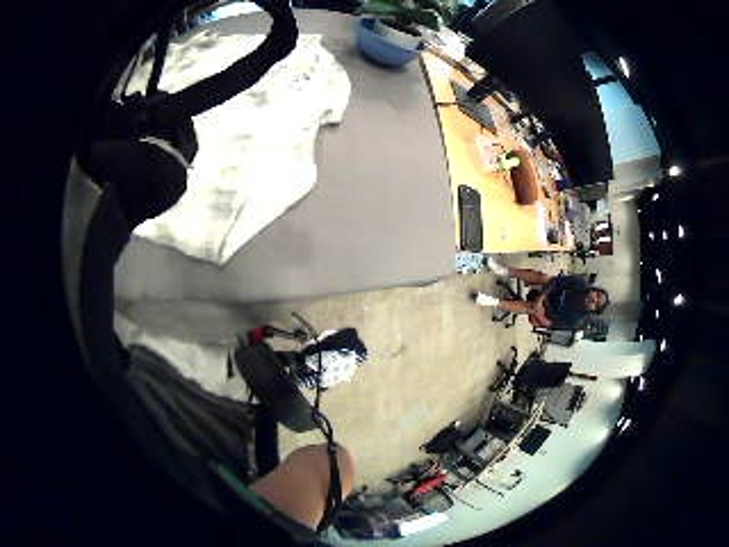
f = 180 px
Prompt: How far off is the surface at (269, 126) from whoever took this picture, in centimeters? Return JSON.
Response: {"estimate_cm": 16.0}

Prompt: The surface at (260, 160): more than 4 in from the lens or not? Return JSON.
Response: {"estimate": true}

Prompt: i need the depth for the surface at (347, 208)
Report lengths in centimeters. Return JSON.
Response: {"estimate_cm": 21.7}

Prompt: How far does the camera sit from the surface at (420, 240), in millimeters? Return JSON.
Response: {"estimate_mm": 260}

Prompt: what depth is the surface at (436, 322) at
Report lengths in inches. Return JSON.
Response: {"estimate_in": 43.3}

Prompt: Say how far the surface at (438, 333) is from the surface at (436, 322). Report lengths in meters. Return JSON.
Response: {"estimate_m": 0.097}

